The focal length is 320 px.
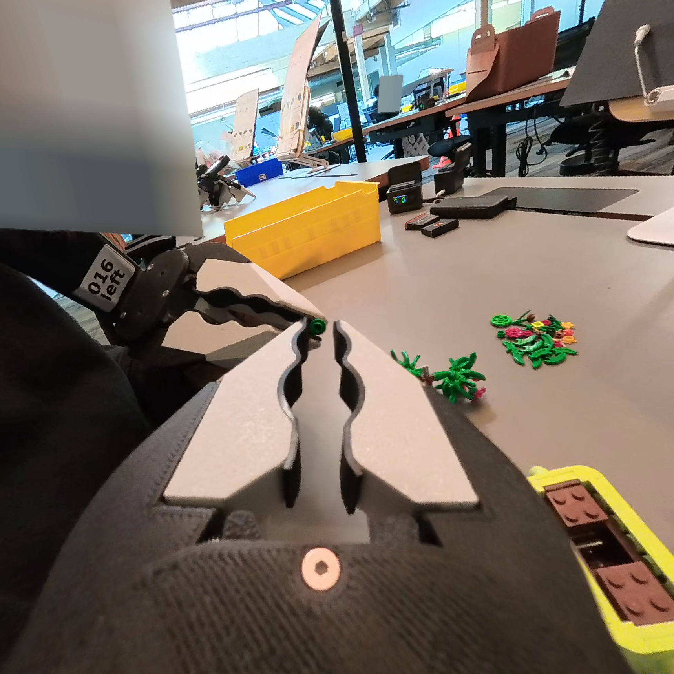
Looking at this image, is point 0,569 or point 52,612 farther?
point 0,569

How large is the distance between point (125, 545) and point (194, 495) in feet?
0.044

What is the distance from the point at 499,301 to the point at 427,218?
33.6 cm

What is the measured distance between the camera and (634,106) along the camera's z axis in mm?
366

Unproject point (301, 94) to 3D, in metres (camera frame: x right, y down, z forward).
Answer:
(-0.141, -0.927, 1.245)

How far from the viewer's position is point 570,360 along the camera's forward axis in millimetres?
268

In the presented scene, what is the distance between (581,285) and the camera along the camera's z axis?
1.152 feet

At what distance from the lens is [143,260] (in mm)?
895

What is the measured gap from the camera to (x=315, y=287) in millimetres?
528

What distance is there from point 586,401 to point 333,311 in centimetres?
29.3

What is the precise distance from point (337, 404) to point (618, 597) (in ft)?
0.672

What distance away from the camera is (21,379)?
20.8cm

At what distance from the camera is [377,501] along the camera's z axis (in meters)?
0.069

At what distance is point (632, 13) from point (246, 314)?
52.7 cm

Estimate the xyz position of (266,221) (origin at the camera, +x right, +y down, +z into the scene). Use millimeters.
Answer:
(-164, -262, 723)

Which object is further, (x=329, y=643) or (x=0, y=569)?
(x=0, y=569)

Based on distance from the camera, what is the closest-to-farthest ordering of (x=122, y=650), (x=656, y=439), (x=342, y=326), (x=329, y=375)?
(x=122, y=650)
(x=342, y=326)
(x=656, y=439)
(x=329, y=375)

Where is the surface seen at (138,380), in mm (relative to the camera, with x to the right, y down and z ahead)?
(-199, 43, 305)

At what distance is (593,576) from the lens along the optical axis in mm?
125

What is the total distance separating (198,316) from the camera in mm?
182

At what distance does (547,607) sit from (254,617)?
0.045 m

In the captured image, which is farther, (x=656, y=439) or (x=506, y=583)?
(x=656, y=439)

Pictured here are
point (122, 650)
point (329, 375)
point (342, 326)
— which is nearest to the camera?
point (122, 650)
